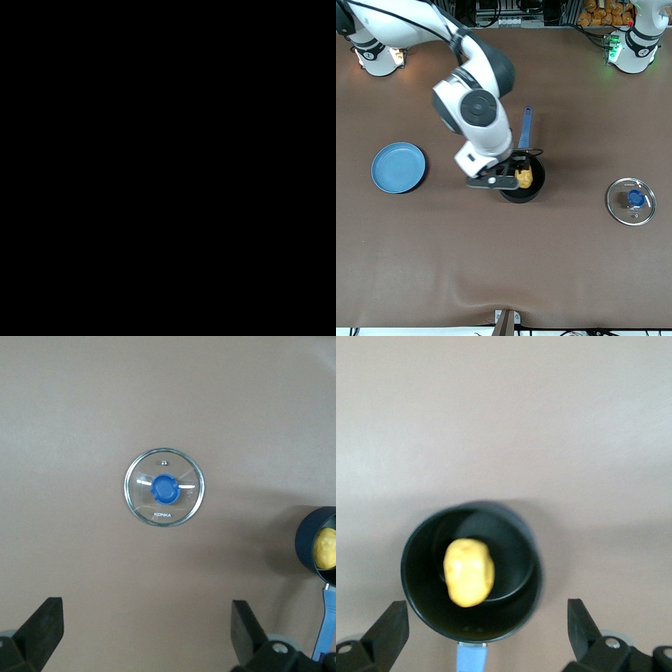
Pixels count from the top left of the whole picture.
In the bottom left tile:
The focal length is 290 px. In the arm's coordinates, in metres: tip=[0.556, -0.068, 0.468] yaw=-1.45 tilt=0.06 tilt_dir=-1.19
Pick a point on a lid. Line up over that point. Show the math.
Lid: pixel (165, 487)
Spot straight below the gripper: (149, 520)
Error right in the picture ≈ 0.033 m
Error up in the picture ≈ 0.075 m
Picture right, in the arm's axes = (cos(yaw), sin(yaw)) = (cos(-1.45), sin(-1.45)) = (0.121, -0.993)
Picture up, in the arm's axes = (-sin(yaw), cos(yaw)) = (0.993, 0.121)
Move = error right × picture right + error up × picture up = 0.033 × (0.121, -0.993) + 0.075 × (0.993, 0.121) = (0.078, -0.024) m
New position = tip + move = (0.556, -0.068) + (0.078, -0.024) = (0.634, -0.092) m
Distance to move = √(0.078² + (-0.024)²) = 0.082 m
Lined up to begin with (within 0.02 m)? 0.082 ≥ 0.02, so no
